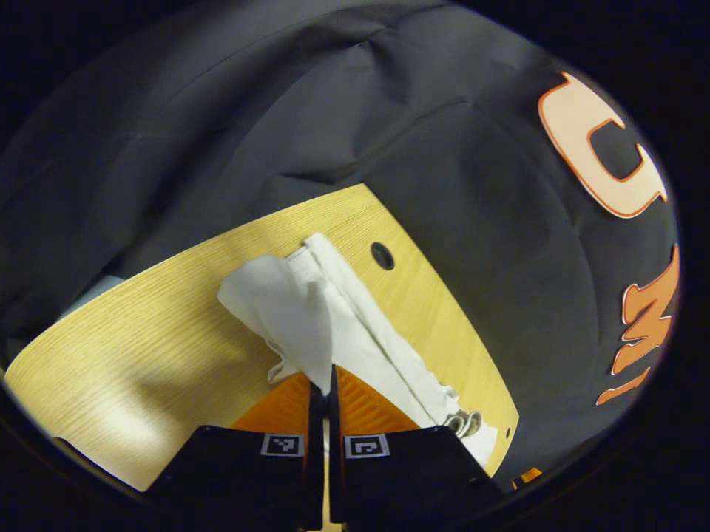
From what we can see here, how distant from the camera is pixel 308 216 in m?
0.328

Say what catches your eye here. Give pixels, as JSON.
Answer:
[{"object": "trousers", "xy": [311, 317]}]

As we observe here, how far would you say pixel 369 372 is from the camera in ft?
0.787

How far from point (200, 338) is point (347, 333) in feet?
0.498

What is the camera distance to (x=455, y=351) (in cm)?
42.2

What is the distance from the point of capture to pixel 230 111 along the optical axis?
10.48 inches

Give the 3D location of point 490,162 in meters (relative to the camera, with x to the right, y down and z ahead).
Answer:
(0.241, -0.201, 0.324)

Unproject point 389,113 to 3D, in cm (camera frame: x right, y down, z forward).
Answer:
(6.7, -28.4, 31.2)

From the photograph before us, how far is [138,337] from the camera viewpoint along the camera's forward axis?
4.48 inches

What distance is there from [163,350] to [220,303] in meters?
0.071

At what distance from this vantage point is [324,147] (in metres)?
0.355

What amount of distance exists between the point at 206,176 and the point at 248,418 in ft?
1.569

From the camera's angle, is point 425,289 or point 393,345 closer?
point 393,345

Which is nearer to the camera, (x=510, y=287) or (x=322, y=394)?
(x=322, y=394)

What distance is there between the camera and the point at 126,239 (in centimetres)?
36.2

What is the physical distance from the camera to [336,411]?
0.088m

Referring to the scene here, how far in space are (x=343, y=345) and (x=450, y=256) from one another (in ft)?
1.149

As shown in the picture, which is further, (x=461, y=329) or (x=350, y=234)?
(x=461, y=329)
